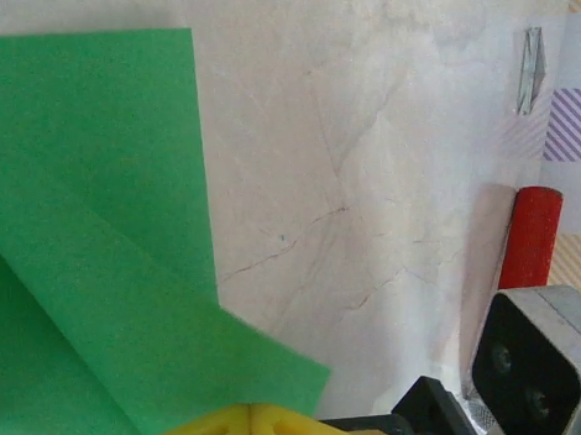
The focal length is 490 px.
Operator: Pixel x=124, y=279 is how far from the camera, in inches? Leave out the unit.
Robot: 3.8
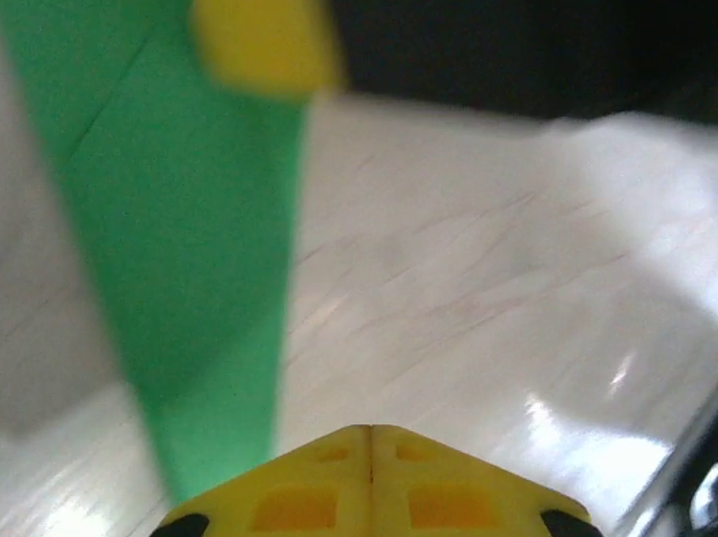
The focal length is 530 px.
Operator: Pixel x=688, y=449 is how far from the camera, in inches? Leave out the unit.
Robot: 10.7
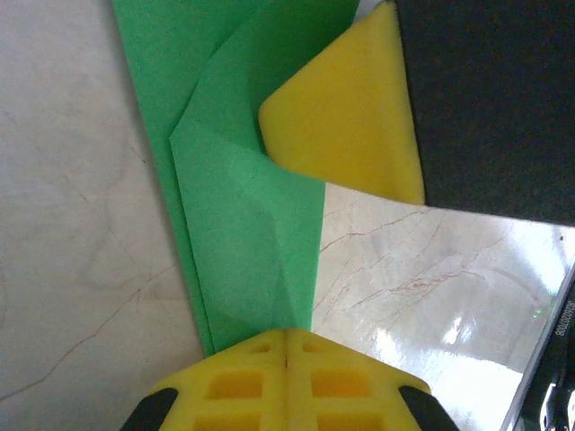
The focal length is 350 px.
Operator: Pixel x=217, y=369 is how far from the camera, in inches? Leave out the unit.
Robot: 2.8
